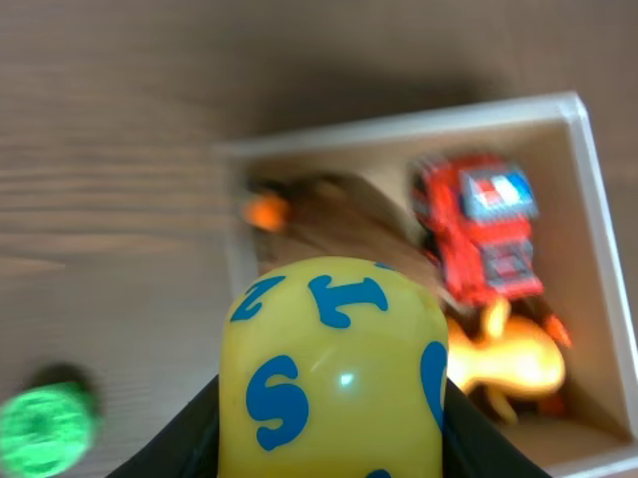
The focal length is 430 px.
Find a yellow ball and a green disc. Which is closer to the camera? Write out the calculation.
Yellow ball: at (334, 364), depth: about 7.0 cm
Green disc: at (41, 429), depth: about 25.1 cm
Compare the depths: 7.0 < 25.1
Closer: yellow ball
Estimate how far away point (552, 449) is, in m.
0.234
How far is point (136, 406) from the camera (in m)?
0.282
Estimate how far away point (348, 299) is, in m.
0.077
